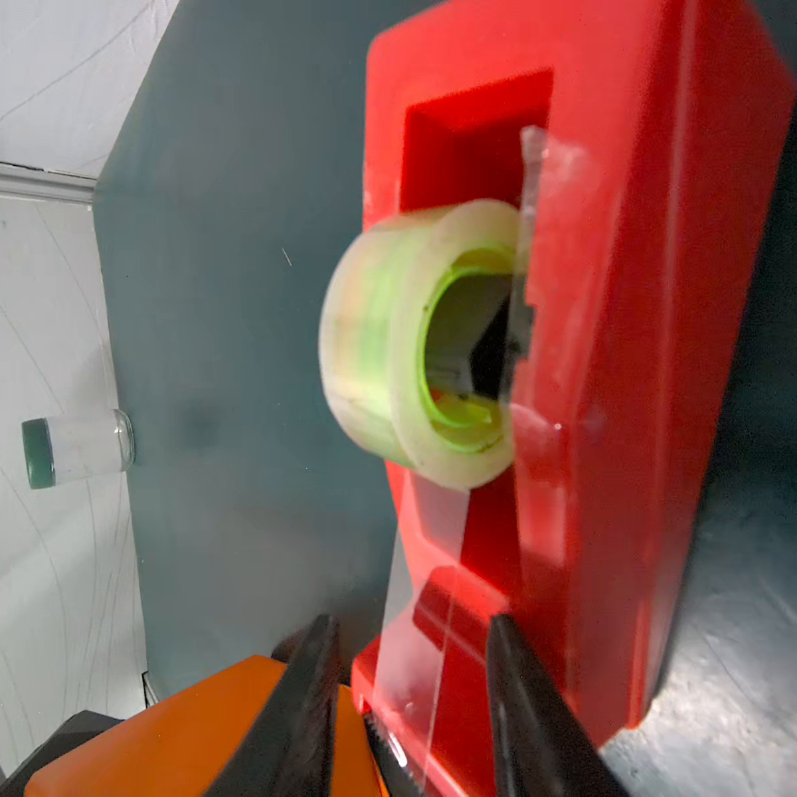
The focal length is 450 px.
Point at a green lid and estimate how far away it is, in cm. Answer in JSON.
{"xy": [38, 449], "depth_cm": 54.3}
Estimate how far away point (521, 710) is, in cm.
6.7
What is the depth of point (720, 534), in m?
0.110
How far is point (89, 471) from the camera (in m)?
0.589
